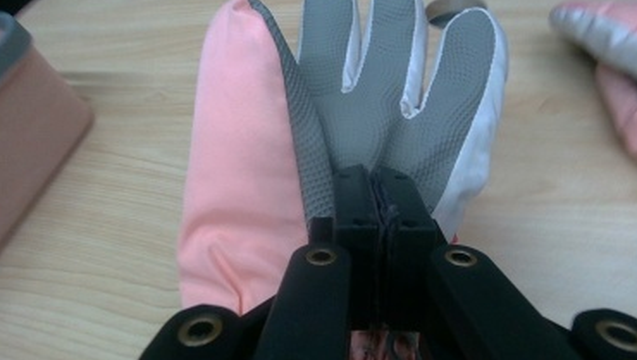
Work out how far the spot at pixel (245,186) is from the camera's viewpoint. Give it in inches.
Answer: 5.2 in
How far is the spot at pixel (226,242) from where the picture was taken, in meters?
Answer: 0.135 m
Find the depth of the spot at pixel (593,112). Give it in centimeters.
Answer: 21.9 cm
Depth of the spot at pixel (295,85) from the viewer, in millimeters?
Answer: 127 mm
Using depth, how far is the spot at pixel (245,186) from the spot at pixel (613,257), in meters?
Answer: 0.175 m
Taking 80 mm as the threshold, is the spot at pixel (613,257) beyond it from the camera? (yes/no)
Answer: yes
